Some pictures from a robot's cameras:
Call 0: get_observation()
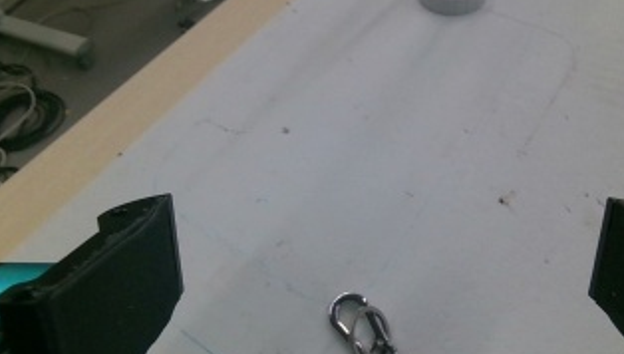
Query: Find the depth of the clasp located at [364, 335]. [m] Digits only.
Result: 0.231
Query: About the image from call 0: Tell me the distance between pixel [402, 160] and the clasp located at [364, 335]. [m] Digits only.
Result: 0.119
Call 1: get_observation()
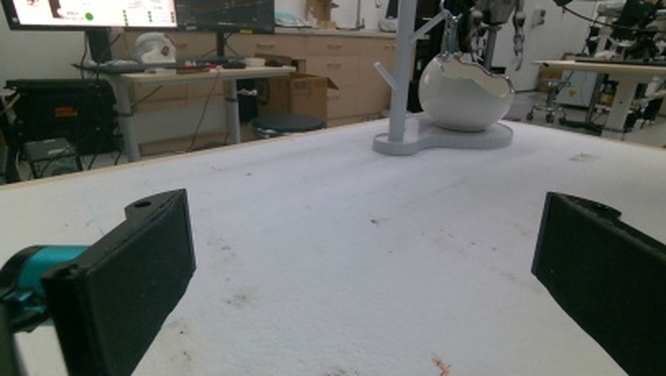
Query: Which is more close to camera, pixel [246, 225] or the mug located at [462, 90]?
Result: pixel [246, 225]
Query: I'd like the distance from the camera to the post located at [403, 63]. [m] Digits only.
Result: 0.429
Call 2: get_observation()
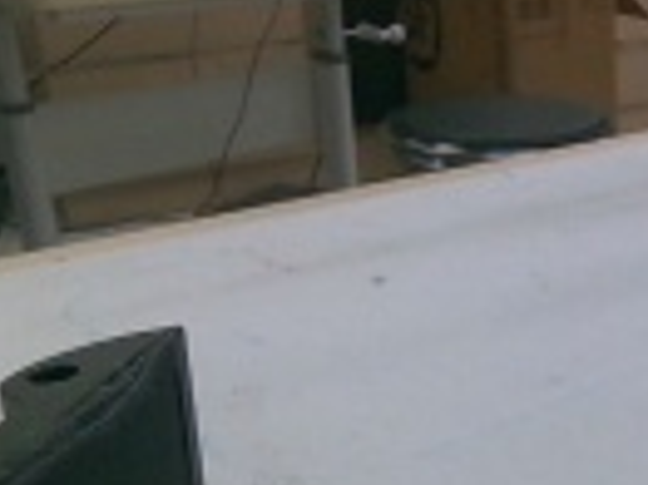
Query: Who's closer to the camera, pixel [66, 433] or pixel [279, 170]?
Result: pixel [66, 433]
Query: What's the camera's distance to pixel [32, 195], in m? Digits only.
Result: 1.917
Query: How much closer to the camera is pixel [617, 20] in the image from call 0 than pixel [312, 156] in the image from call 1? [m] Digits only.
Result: 0.103
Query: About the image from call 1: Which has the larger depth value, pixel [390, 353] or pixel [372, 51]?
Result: pixel [372, 51]
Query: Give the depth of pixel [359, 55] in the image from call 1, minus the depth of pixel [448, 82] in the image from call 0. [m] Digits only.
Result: 2.787
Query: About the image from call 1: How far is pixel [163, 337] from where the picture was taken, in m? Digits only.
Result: 0.170
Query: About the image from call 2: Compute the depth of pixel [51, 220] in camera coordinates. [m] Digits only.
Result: 1.949
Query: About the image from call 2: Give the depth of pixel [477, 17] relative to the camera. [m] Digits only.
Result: 2.260
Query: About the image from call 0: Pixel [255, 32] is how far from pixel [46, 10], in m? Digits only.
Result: 1.546
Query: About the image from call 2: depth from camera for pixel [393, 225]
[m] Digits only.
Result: 0.443
